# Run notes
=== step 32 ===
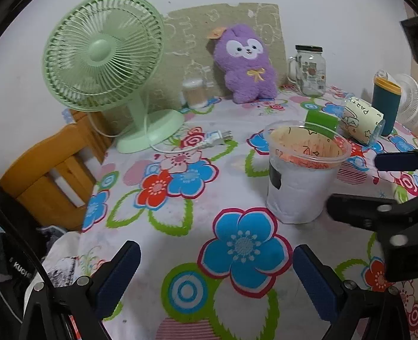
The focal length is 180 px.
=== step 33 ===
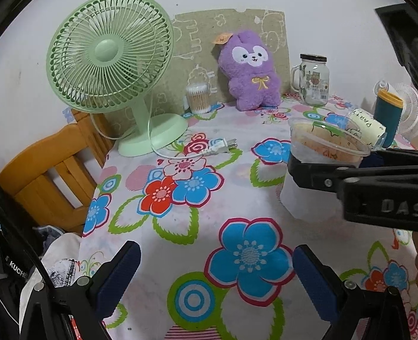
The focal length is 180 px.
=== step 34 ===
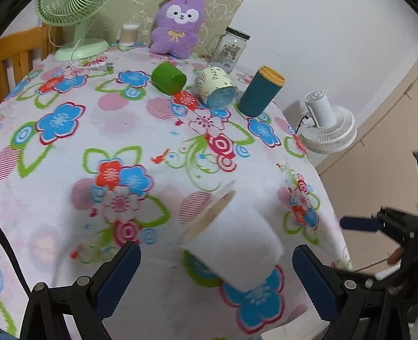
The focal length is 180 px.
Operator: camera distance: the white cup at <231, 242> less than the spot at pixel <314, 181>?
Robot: Yes.
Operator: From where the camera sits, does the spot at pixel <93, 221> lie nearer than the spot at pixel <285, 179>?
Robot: Yes.
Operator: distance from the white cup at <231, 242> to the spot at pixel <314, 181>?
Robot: 28.2cm
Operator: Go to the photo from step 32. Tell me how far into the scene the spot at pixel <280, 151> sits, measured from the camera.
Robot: It's roughly 12.6cm from the lens.
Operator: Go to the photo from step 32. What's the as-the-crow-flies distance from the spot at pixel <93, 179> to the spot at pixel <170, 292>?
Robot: About 52.3cm apart.
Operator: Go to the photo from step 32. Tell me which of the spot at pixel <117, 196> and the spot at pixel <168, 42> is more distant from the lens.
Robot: The spot at pixel <168, 42> is the more distant one.
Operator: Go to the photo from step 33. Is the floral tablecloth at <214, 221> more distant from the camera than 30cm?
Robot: No.
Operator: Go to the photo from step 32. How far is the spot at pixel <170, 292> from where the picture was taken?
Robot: 13.2cm from the camera.
